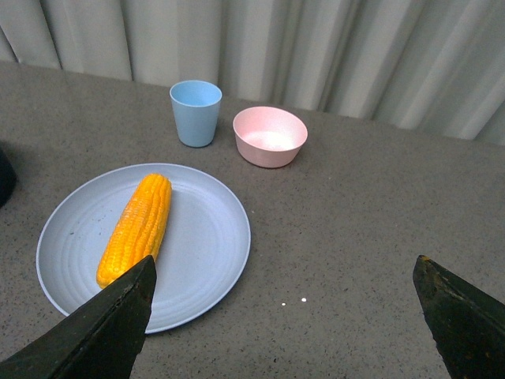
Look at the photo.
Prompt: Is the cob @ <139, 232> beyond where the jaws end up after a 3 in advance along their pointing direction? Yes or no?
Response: Yes.

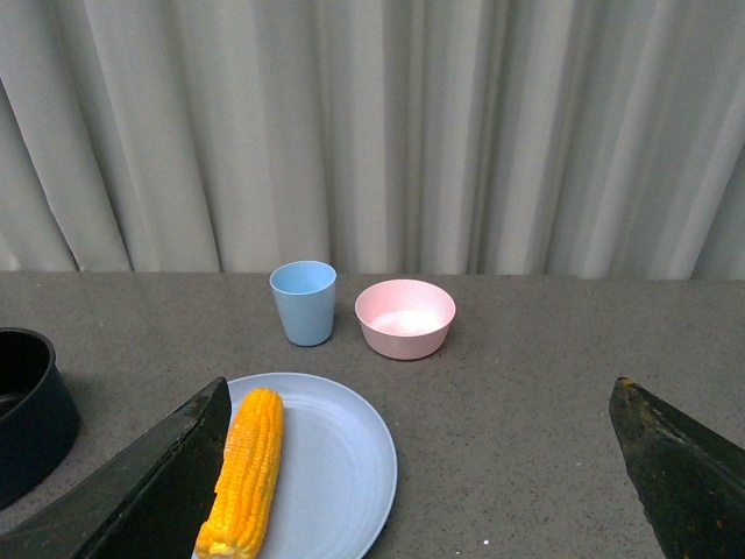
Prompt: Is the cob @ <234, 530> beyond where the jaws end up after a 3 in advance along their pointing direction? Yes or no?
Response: Yes.

